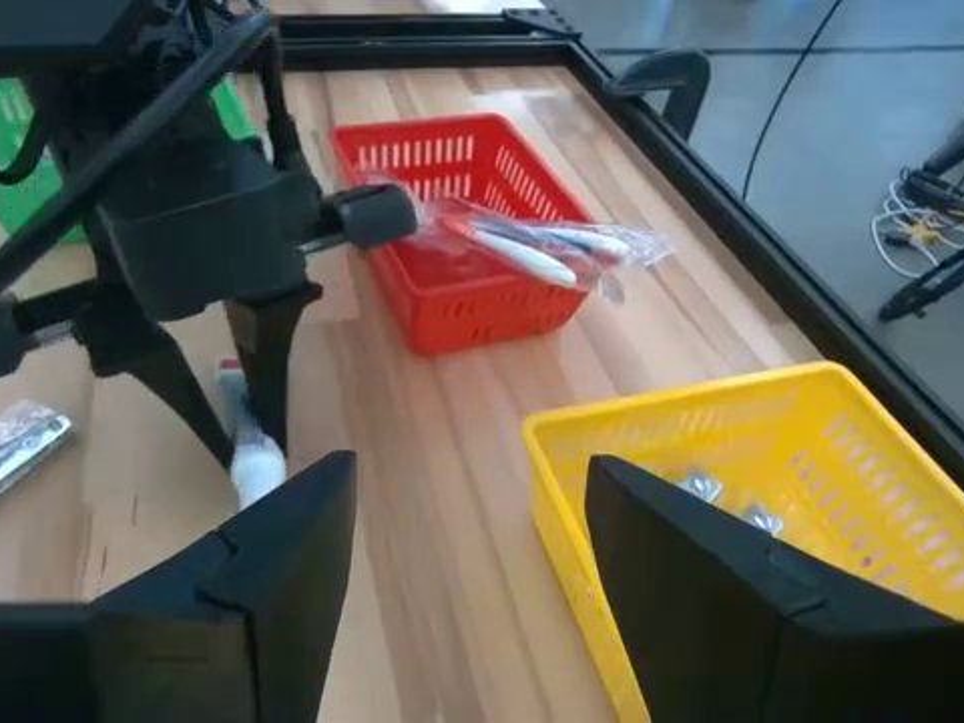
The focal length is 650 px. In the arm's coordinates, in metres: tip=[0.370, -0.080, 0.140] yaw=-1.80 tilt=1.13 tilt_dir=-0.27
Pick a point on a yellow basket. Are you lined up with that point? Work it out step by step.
Yellow basket: pixel (788, 432)
Going straight down, the gripper lands: below the image
Gap right in the image ≈ 0.161 m
Gap up in the image ≈ 0.118 m
Image right, in the arm's axes = (cos(yaw), sin(yaw)) = (cos(-1.80), sin(-1.80)) = (-0.227, -0.974)
Image up, in the arm's axes = (-sin(yaw), cos(yaw)) = (0.974, -0.227)
Move = gap right × image right + gap up × image up = 0.161 × (-0.227, -0.974) + 0.118 × (0.974, -0.227) = (0.078, -0.184) m
Target = tip + move = (0.370, -0.080) + (0.078, -0.184) = (0.448, -0.264) m
Distance to move = √(0.078² + (-0.184)²) = 0.200 m
Lined up (within 0.02 m)? 0.200 ≥ 0.02, so no
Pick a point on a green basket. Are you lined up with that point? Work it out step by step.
Green basket: pixel (13, 201)
Going straight down, the gripper lands: below the image
Gap right in the image ≈ -0.219 m
Gap up in the image ≈ 0.236 m
Image right, in the arm's axes = (cos(yaw), sin(yaw)) = (cos(-1.80), sin(-1.80)) = (-0.227, -0.974)
Image up, in the arm's axes = (-sin(yaw), cos(yaw)) = (0.974, -0.227)
Move = gap right × image right + gap up × image up = -0.219 × (-0.227, -0.974) + 0.236 × (0.974, -0.227) = (0.280, 0.160) m
Target = tip + move = (0.370, -0.080) + (0.280, 0.160) = (0.650, 0.080) m
Distance to move = √(0.280² + 0.160²) = 0.322 m
Lined up (within 0.02 m)? 0.322 ≥ 0.02, so no
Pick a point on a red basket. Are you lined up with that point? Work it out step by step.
Red basket: pixel (462, 302)
Going straight down, the gripper lands: below the image
Gap right in the image ≈ 0.015 m
Gap up in the image ≈ 0.172 m
Image right, in the arm's axes = (cos(yaw), sin(yaw)) = (cos(-1.80), sin(-1.80)) = (-0.227, -0.974)
Image up, in the arm's axes = (-sin(yaw), cos(yaw)) = (0.974, -0.227)
Move = gap right × image right + gap up × image up = 0.015 × (-0.227, -0.974) + 0.172 × (0.974, -0.227) = (0.164, -0.054) m
Target = tip + move = (0.370, -0.080) + (0.164, -0.054) = (0.534, -0.134) m
Distance to move = √(0.164² + (-0.054)²) = 0.173 m
Lined up (within 0.02 m)? 0.173 ≥ 0.02, so no
